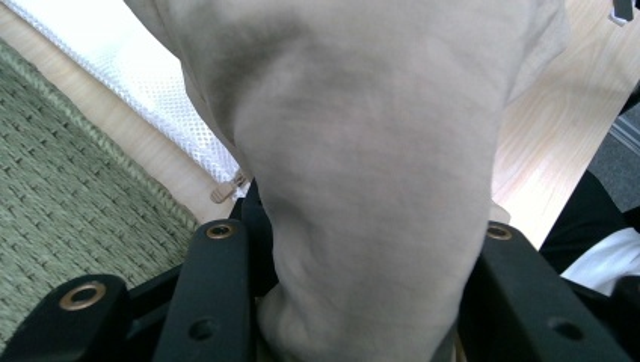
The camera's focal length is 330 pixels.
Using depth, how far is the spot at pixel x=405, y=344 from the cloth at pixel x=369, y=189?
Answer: 3.3 cm.
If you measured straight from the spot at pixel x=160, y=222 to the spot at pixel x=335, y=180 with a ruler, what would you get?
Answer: 23.5 cm.
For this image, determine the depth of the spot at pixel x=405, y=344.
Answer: 6.5 cm.
